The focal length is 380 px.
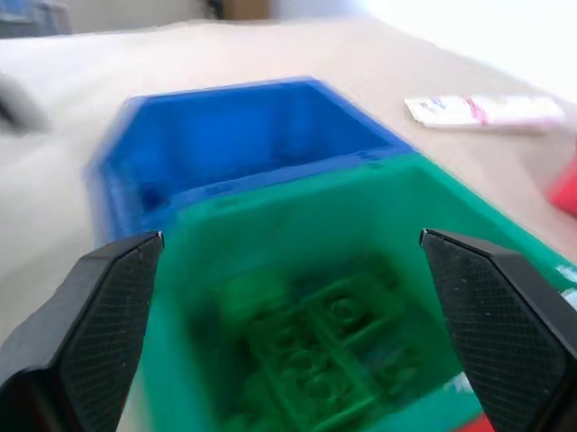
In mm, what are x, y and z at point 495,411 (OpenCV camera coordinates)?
(39, 37, 73)

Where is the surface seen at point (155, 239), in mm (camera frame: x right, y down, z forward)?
(-33, 6, 95)

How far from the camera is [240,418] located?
160 millimetres

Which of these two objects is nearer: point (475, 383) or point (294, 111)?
point (475, 383)

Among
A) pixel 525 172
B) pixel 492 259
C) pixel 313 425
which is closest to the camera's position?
pixel 492 259

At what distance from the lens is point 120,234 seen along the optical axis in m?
0.19

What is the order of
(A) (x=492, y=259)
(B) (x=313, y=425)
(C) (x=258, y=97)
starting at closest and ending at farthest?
1. (A) (x=492, y=259)
2. (B) (x=313, y=425)
3. (C) (x=258, y=97)

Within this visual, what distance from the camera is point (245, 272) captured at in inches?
7.94

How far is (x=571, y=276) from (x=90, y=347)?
17.5 cm

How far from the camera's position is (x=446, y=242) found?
92 mm

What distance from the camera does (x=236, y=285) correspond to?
0.20 metres

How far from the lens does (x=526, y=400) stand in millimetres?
65

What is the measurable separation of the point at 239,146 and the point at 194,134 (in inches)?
1.49

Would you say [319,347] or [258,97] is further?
[258,97]

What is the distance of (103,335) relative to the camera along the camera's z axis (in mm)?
65

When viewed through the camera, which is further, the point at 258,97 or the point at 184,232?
the point at 258,97

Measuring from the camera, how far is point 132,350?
3.01 inches

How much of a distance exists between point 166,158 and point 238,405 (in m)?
0.18

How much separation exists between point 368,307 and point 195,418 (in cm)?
11.1

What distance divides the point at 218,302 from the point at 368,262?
0.09 meters

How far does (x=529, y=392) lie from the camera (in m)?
0.06

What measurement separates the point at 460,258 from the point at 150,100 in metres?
0.22

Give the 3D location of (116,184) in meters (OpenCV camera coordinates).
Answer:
(-0.101, -0.019, 0.221)
